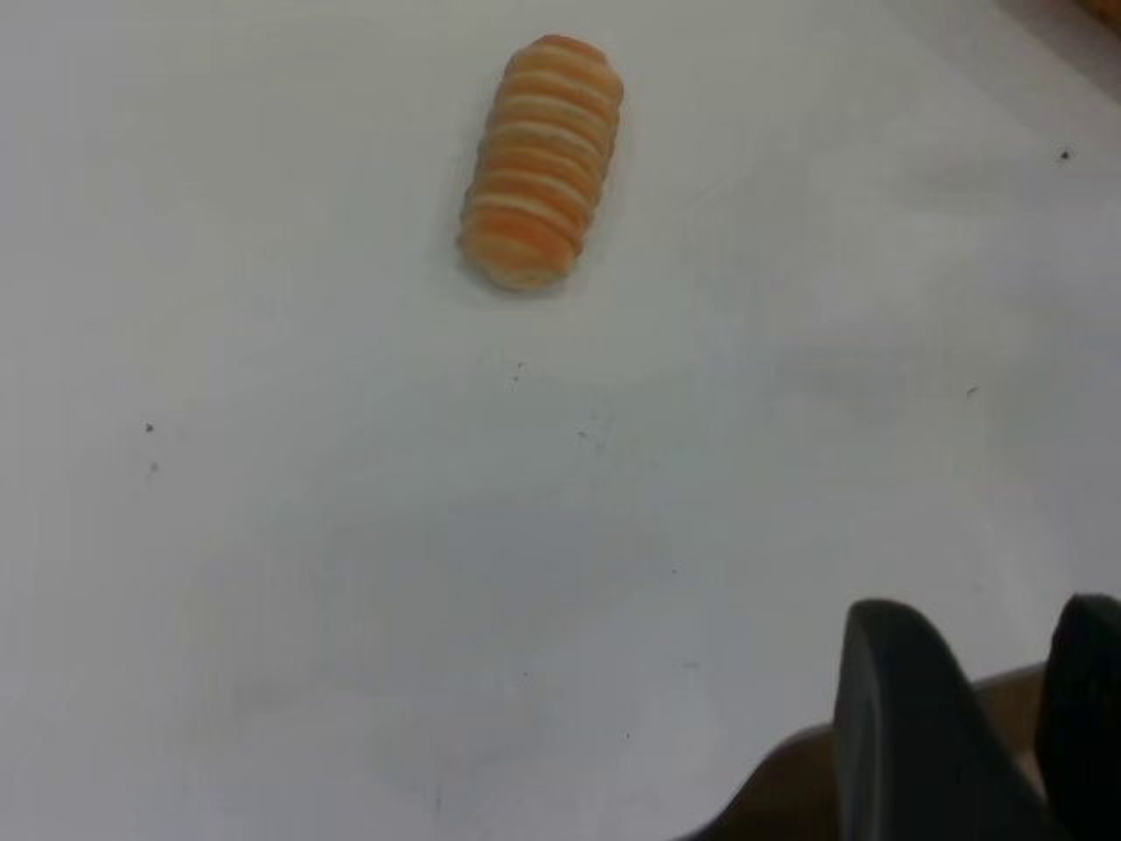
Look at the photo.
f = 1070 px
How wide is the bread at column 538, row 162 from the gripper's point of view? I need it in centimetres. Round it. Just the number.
6
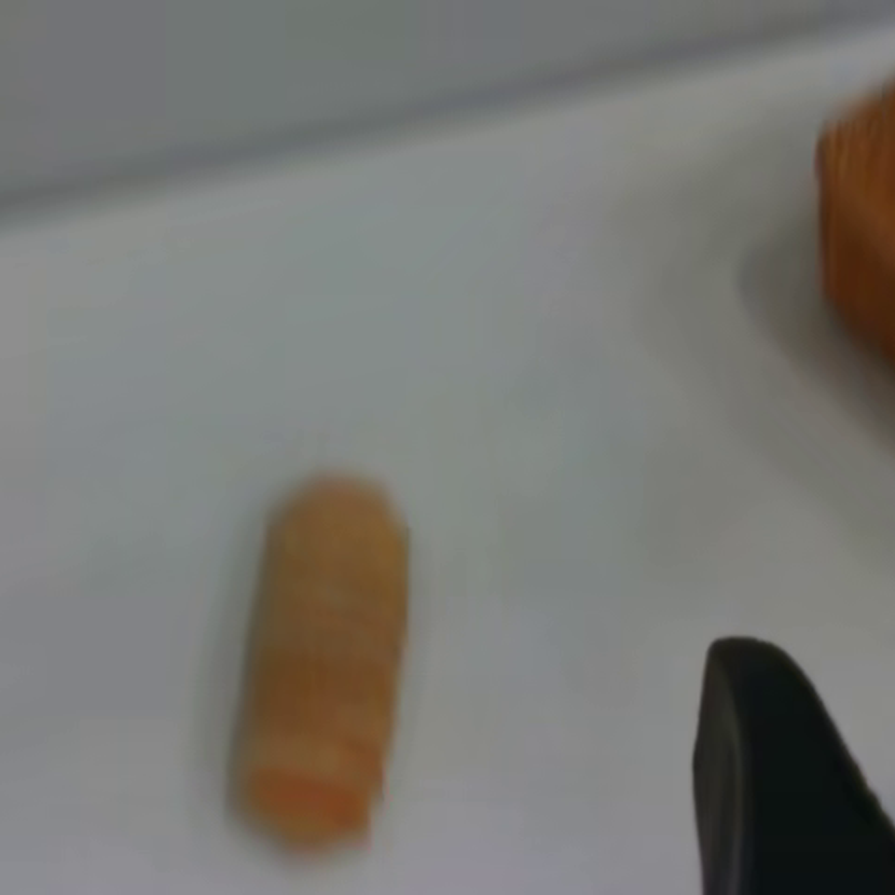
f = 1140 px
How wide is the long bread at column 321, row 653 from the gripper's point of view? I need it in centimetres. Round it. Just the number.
6
